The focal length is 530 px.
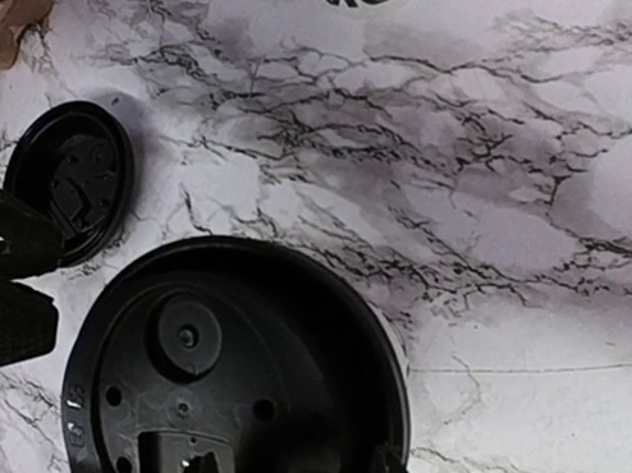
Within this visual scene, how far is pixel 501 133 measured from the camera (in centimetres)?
20.8

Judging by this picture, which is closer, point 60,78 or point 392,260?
point 392,260

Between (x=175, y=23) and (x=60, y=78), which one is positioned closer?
(x=175, y=23)

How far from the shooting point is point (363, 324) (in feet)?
0.357

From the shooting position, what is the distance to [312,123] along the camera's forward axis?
9.18 inches

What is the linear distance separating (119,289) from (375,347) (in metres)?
0.060

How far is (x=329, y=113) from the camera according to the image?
0.232 metres

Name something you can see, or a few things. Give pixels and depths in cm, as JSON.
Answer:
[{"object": "lid", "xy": [226, 385], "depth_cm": 10.4}]

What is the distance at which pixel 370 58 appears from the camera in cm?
22.8

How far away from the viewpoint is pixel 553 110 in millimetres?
202

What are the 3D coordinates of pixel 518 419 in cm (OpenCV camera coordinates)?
(8.2, 7.4, 19.4)

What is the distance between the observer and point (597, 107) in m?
0.196

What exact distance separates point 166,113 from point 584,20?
208 millimetres

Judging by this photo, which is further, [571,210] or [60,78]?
[60,78]

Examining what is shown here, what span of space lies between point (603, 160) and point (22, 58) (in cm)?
34.8

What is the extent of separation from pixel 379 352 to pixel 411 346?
10.9 centimetres

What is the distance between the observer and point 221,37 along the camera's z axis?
0.831ft

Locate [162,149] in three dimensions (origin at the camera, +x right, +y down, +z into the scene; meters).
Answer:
(-0.078, -0.044, 0.257)
